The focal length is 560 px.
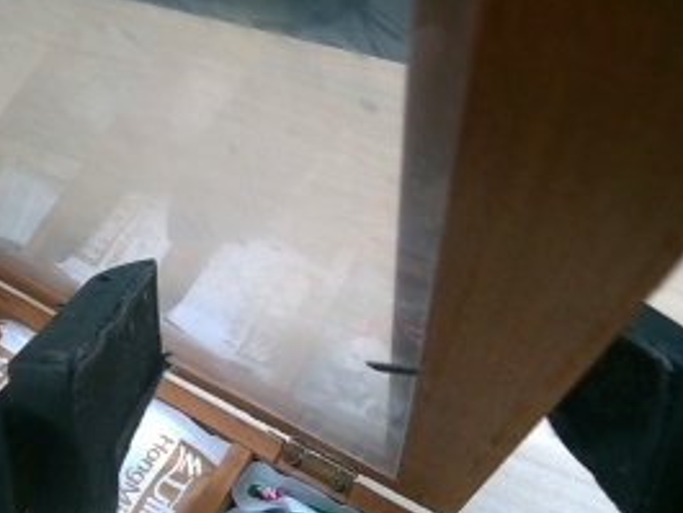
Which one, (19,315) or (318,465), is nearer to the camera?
(318,465)

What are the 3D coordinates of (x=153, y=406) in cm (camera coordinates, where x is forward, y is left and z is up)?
(19.3, 6.7, -5.3)

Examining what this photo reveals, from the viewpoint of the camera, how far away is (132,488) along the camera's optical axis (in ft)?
0.593

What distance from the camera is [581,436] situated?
0.278 feet

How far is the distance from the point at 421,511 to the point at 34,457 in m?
0.142

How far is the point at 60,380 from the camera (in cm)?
6.3

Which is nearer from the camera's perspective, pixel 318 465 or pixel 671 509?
pixel 671 509

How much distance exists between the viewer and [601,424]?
0.080m

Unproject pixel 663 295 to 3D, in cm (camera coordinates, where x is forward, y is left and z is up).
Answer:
(29.6, -16.1, -1.9)

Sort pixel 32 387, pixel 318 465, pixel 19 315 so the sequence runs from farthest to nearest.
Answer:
pixel 19 315, pixel 318 465, pixel 32 387

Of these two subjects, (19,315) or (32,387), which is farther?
(19,315)

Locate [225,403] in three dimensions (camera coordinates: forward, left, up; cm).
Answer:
(19.1, 4.0, -5.1)

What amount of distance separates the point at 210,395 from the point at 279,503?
43 millimetres

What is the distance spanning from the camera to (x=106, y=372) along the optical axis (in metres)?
0.071

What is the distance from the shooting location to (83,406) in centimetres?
6.5

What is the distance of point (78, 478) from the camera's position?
66 millimetres

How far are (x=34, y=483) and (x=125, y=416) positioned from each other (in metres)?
0.014

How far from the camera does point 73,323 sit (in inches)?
2.85

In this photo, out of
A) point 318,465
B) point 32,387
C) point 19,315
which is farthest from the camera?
point 19,315

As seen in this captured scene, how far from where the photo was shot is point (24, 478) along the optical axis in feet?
0.212

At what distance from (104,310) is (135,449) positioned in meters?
0.134
